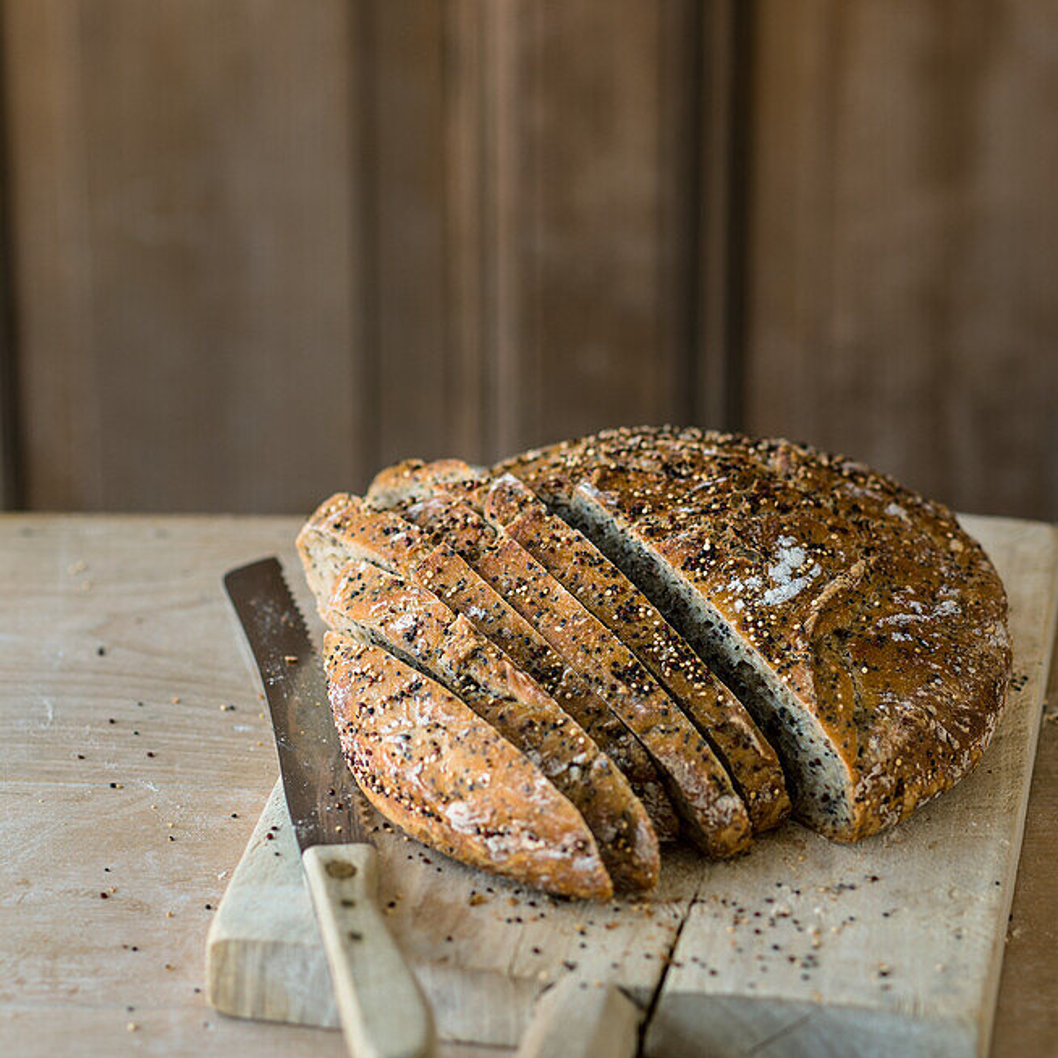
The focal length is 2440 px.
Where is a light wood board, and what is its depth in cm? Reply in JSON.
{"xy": [706, 924], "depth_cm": 85.9}
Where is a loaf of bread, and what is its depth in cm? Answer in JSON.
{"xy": [651, 652], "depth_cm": 93.3}
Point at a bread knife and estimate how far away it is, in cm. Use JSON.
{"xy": [335, 842], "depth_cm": 89.9}
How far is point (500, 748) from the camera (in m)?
0.876
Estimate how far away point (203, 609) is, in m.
1.199
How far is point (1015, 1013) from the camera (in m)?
0.847
